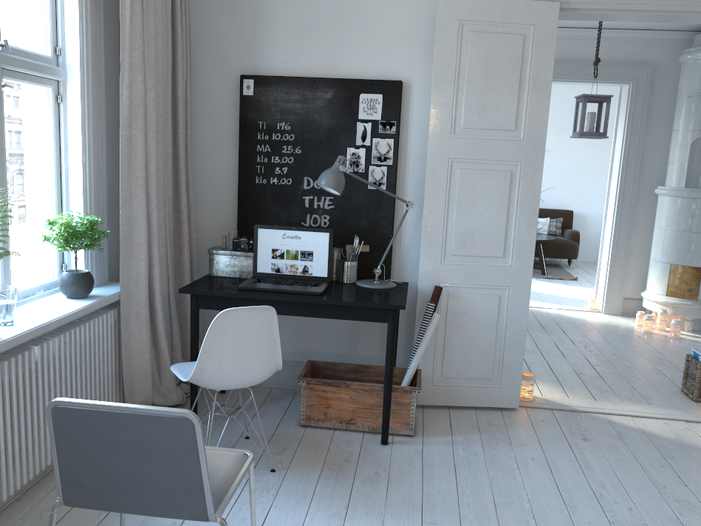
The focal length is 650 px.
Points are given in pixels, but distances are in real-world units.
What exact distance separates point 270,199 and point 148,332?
109 cm

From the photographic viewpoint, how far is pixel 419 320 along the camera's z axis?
12.6 ft

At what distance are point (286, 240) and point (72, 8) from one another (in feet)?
5.01

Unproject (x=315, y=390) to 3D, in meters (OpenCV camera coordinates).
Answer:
(-0.19, 0.69, 3.52)

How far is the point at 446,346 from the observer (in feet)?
12.7

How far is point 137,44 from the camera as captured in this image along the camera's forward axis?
315 centimetres

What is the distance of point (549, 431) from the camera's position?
3.68m

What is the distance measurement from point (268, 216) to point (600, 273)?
442 cm

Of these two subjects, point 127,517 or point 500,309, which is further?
point 500,309

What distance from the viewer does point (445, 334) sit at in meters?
3.86

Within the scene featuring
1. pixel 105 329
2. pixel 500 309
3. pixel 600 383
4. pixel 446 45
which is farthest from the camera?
pixel 600 383

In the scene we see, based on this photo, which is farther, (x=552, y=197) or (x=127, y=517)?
(x=552, y=197)

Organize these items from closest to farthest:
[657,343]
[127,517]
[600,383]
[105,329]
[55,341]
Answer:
[127,517] → [55,341] → [105,329] → [600,383] → [657,343]

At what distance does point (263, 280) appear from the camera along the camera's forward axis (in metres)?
3.59

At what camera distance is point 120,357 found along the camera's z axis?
11.1 ft

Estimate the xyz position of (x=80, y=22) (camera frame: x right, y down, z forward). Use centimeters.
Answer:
(-126, -112, 308)

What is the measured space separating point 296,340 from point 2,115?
211cm

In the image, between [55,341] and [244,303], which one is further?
[244,303]

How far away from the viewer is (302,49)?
386 cm

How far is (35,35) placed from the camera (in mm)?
2950

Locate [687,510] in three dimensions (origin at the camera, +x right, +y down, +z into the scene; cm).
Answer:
(149, 110, 288)

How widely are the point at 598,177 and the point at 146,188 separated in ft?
28.8

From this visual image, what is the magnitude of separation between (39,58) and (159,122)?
0.65 meters
